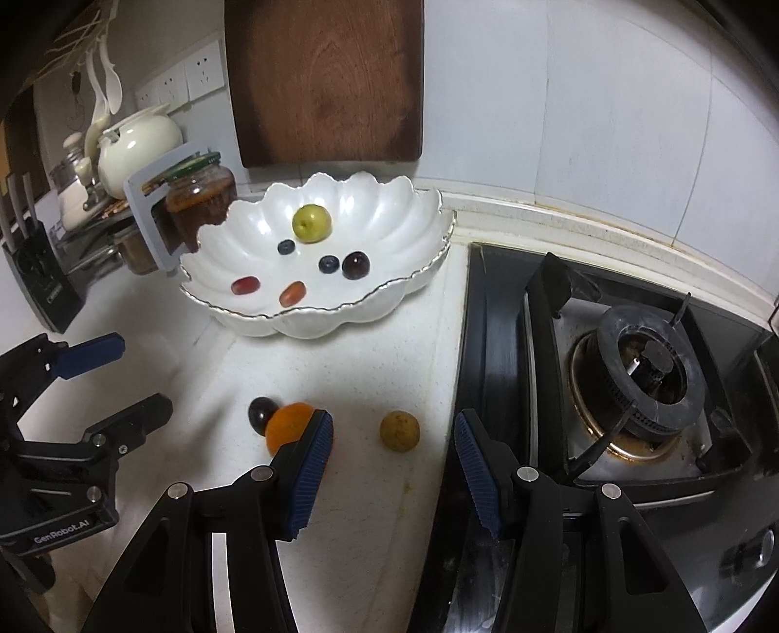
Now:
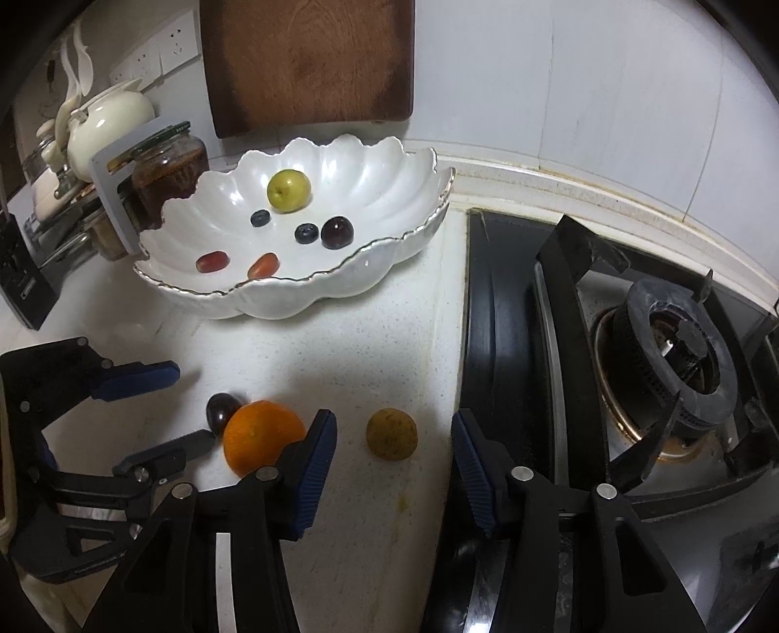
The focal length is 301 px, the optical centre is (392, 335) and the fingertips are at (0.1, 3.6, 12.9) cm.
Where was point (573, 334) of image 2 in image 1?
[547, 355]
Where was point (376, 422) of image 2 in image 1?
[387, 421]
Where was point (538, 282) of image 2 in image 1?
[525, 310]
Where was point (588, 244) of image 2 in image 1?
[567, 278]
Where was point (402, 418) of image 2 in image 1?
[408, 418]
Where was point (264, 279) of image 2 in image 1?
[304, 309]
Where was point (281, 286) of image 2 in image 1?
[317, 314]
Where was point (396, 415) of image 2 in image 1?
[403, 415]
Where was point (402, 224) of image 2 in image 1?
[411, 258]
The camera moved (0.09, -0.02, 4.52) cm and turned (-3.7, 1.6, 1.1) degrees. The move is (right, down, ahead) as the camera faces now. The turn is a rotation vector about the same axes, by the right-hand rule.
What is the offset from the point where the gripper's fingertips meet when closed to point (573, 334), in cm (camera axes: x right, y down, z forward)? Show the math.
Same point in image 1: (547, 355)
Lens distortion: too large to triangulate
Estimated depth ≈ 14.2 cm
Right of the camera ≈ 9.8 cm
Down from the camera ≈ -0.1 cm
From the fingertips = (right, down, depth) − fingertips = (9.8, -0.1, 14.2) − (0.1, 3.6, 12.9) = (9.7, -3.7, 1.3) cm
Between the fingers? no
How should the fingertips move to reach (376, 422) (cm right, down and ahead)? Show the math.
Same point in image 1: (387, 421)
Lens distortion: small
Corrected for the turn = (387, 421) rotated by (3.7, -1.6, -1.1) degrees = (380, 401)
Disparity in y = 401 − 422 = -21 px
Pixels from centre = 401 − 335 = 66 px
Depth = (focal length × move down − pixels from centre × move ahead) ÷ disparity = (301 × (-0.02) − 66 × 4.52) ÷ (-21) = (-6.02 − 298.32) ÷ (-21) = -304.34 ÷ (-21) = 14.5 cm
Right of the camera = (x − centre x) × depth ÷ focal length = (376 − 392) × 14.5 ÷ 301 = -0.8 cm
Down from the camera = (y − centre y) × depth ÷ focal length = (422 − 335) × 14.5 ÷ 301 = 4.2 cm
From the fingertips = (right, down, depth) − fingertips = (-0.8, 4.2, 14.5) − (0.1, 3.6, 12.9) = (-0.9, 0.6, 1.6) cm
Between the fingers? maybe
